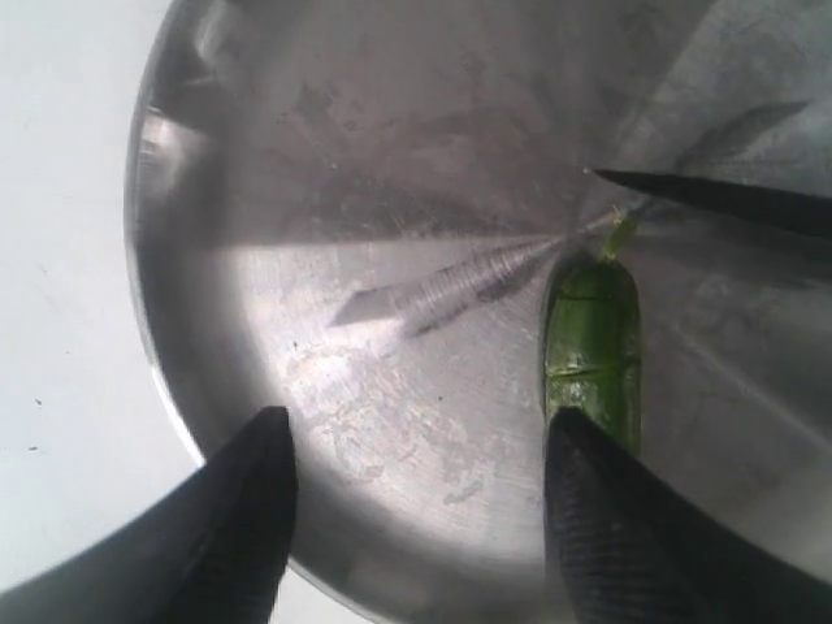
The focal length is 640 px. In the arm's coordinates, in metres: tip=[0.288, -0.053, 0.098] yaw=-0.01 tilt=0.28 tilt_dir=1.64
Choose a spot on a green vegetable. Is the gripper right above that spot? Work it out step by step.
Green vegetable: pixel (593, 334)
Spot straight below the gripper: (425, 363)
Gap right in the picture ≈ 0.048 m
Gap up in the picture ≈ 0.012 m
Picture right, in the arm's axes = (cos(yaw), sin(yaw)) = (cos(-0.01), sin(-0.01)) = (1.000, -0.010)
Picture up, in the arm's axes = (-sin(yaw), cos(yaw)) = (0.010, 1.000)
Move = gap right × picture right + gap up × picture up = 0.048 × (1.000, -0.010) + 0.012 × (0.010, 1.000) = (0.048, 0.012) m
Goal = tip + move = (0.288, -0.053) + (0.048, 0.012) = (0.336, -0.041) m
Distance to move = √(0.048² + 0.012²) = 0.049 m
Lined up (within 0.02 m)? 0.049 ≥ 0.02, so no
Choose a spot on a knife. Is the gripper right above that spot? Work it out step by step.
Knife: pixel (789, 211)
Spot straight below the gripper: (425, 363)
Gap right in the picture ≈ 0.108 m
Gap up in the picture ≈ 0.047 m
Picture right, in the arm's axes = (cos(yaw), sin(yaw)) = (cos(-0.01), sin(-0.01)) = (1.000, -0.010)
Picture up, in the arm's axes = (-sin(yaw), cos(yaw)) = (0.010, 1.000)
Move = gap right × picture right + gap up × picture up = 0.108 × (1.000, -0.010) + 0.047 × (0.010, 1.000) = (0.108, 0.046) m
Goal = tip + move = (0.288, -0.053) + (0.108, 0.046) = (0.396, -0.007) m
Distance to move = √(0.108² + 0.046²) = 0.117 m
Lined up (within 0.02 m)? 0.117 ≥ 0.02, so no
